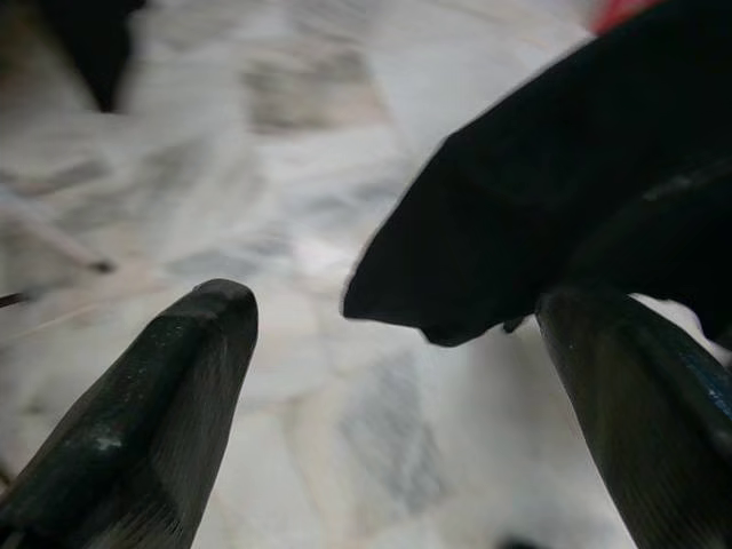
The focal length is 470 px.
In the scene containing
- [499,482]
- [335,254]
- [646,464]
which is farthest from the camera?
[335,254]

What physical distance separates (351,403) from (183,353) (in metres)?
0.768

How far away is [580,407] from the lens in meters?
0.087

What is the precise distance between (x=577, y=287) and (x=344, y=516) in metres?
0.746

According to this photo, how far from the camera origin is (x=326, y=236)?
0.920 m

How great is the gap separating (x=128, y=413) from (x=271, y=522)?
795 mm

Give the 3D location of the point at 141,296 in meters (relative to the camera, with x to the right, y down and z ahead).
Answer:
(-0.451, 0.044, 0.917)

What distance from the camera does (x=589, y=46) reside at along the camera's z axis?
6.84 inches

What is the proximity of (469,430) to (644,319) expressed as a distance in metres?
0.748

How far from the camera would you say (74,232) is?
1.007 m

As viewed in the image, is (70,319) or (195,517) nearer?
(195,517)

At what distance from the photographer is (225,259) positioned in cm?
93.0

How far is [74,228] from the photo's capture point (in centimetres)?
101.4

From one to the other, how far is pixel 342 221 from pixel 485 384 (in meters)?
0.408

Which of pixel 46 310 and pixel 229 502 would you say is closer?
pixel 229 502

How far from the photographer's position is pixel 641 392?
6.6 centimetres

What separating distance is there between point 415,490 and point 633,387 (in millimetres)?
743

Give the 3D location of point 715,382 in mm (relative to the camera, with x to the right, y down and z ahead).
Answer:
(45, 14, 60)

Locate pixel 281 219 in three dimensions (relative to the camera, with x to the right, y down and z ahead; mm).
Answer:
(-178, -112, 948)

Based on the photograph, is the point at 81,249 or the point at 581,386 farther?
the point at 81,249

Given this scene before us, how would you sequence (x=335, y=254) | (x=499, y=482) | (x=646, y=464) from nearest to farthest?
1. (x=646, y=464)
2. (x=499, y=482)
3. (x=335, y=254)

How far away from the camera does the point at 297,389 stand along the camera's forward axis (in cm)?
82.7

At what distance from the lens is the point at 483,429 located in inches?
30.26
